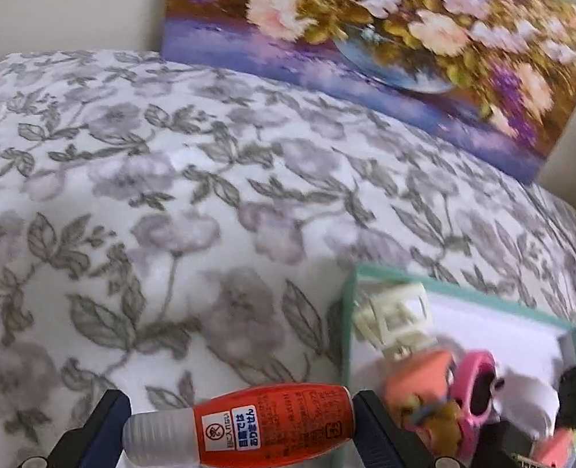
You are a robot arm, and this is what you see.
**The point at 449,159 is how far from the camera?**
around 44.0 centimetres

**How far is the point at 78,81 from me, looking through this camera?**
around 38.2 centimetres

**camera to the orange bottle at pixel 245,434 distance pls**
around 8.9 centimetres

